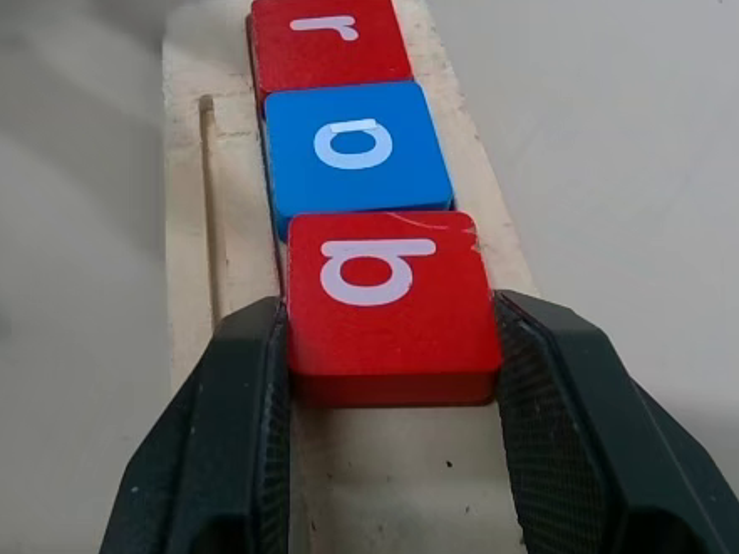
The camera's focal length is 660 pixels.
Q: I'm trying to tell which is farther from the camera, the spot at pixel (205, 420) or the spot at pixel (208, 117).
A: the spot at pixel (208, 117)
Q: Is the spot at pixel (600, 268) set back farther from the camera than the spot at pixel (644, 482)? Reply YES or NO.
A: YES
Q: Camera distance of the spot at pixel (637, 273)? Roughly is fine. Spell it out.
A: one hundred seventeen millimetres
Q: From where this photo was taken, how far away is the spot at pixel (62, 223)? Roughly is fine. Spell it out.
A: one hundred seventeen millimetres
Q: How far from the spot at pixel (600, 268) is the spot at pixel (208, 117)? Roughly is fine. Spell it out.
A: eighty millimetres
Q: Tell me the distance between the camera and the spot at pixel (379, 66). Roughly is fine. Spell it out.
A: one hundred twenty-nine millimetres
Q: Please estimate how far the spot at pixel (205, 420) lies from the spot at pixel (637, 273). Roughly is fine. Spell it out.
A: eighty-two millimetres
